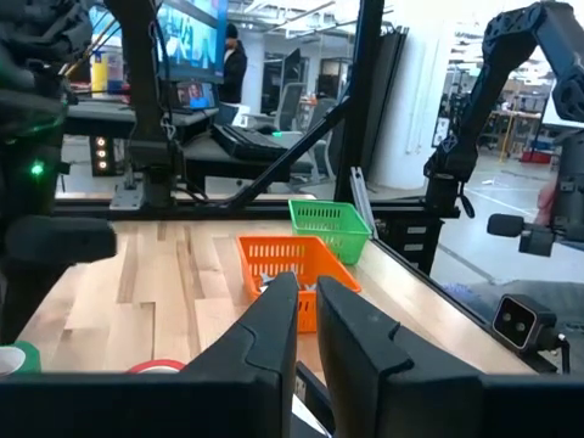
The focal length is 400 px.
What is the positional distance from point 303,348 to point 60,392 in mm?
375

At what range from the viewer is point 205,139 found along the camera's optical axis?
1132 mm

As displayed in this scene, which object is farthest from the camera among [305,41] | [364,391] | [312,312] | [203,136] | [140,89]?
[305,41]

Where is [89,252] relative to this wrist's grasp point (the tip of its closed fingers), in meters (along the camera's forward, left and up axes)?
(0.151, 0.142, -0.003)

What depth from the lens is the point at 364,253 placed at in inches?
25.36

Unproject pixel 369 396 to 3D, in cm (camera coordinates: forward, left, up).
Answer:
(6.5, -1.3, -2.9)

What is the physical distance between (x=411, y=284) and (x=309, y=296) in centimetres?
23.1

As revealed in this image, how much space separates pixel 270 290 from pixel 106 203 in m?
0.671

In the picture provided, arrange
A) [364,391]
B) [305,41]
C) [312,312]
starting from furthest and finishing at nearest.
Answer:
[305,41]
[312,312]
[364,391]

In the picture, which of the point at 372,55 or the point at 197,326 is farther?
the point at 372,55

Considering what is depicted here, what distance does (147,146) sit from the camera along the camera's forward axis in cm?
64.4

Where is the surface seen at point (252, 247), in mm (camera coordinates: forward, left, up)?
(513, 52, -37)

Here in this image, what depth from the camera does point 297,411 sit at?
0.879 feet

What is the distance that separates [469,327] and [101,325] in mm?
405

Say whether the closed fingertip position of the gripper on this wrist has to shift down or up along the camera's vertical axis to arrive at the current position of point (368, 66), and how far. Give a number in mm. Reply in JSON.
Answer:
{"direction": "up", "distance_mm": 294}

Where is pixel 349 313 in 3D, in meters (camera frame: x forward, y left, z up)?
(0.081, -0.012, -0.019)

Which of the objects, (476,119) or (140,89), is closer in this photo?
(140,89)

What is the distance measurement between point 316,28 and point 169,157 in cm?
330.0

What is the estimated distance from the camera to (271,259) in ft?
1.714

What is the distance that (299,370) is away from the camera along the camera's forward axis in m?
0.313

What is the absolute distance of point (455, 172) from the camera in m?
0.815

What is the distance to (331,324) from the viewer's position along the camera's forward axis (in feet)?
0.284

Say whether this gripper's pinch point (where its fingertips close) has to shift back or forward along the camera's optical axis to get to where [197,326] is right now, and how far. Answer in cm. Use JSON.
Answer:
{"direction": "forward", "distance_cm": 29.6}

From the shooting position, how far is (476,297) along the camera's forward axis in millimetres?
551

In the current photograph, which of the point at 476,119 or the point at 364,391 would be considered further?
the point at 476,119

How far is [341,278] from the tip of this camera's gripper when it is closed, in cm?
34.5

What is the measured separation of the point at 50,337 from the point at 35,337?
13 millimetres
